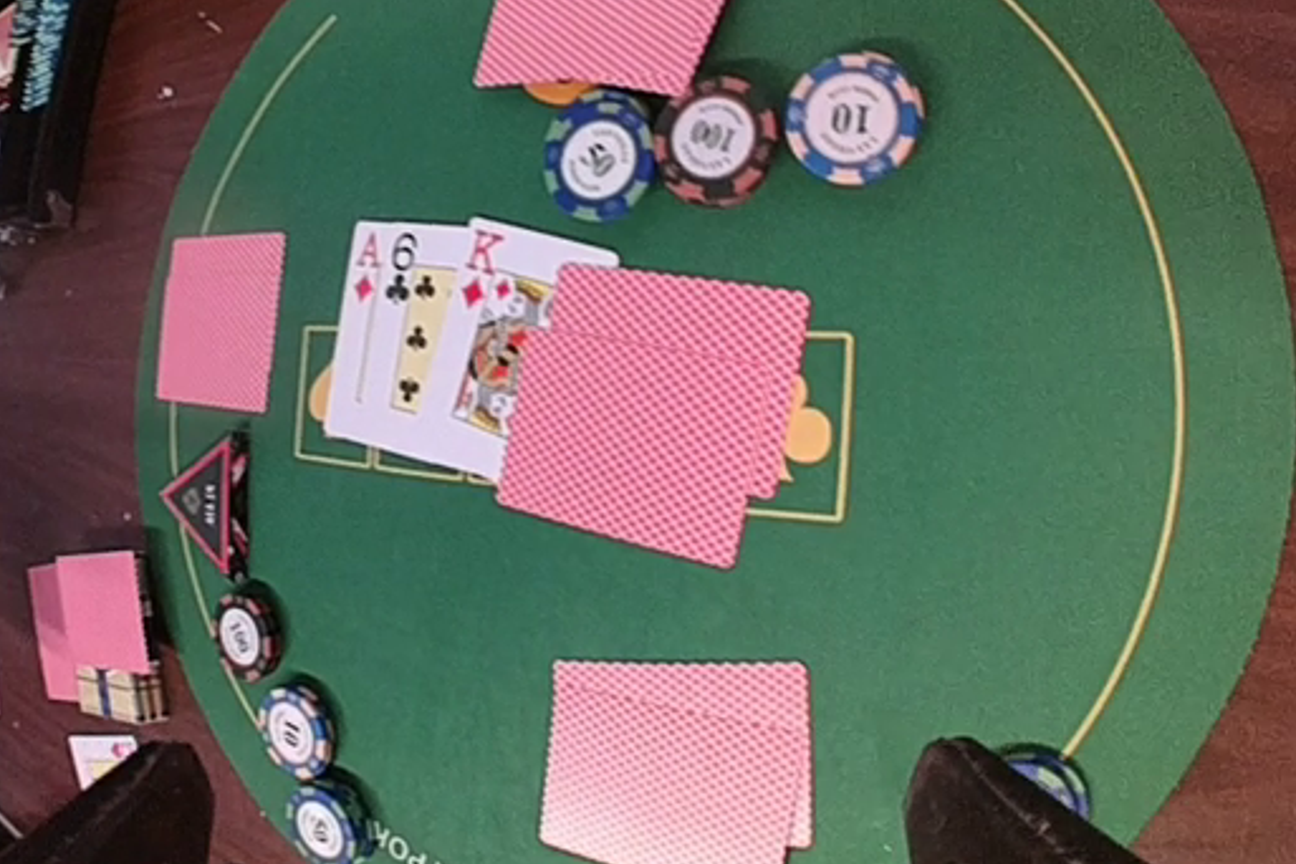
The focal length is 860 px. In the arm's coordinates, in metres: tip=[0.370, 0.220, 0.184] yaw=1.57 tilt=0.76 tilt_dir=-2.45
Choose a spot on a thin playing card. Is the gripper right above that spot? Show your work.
Thin playing card: at (501, 299)
Where the gripper would land: (857, 602)
Error right in the picture ~ -0.120 m
Error up in the picture ~ 0.104 m
Picture right, in the arm's axes = (cos(yaw), sin(yaw)) = (cos(1.57), sin(1.57)) = (0.001, 1.000)
Picture up, in the arm's axes = (-sin(yaw), cos(yaw)) = (-1.000, 0.001)
Move = error right * picture right + error up * picture up = -0.120 * (0.001, 1.000) + 0.104 * (-1.000, 0.001) = (-0.104, -0.120) m
New position = tip + move = (0.370, 0.220) + (-0.104, -0.120) = (0.266, 0.100) m
Distance to move = sqrt((-0.104)**2 + (-0.120)**2) = 0.159 m
Lined up (within 0.02 m)? 0.159 >= 0.02, so no
